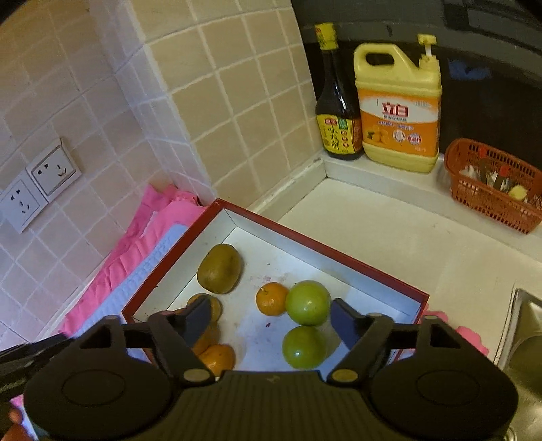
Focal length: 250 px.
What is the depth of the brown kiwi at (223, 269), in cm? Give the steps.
Physical span ≈ 5.6 cm
Endpoints: (203, 258), (240, 279)
Span in the image = √((240 - 203)² + (279 - 258)²) = 43 px
Depth = focal length × physical span / span in the image = 250 × 5.6 / 43 = 32.6 cm
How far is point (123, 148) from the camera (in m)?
0.400
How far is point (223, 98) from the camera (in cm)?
31.0
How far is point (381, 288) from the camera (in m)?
0.240
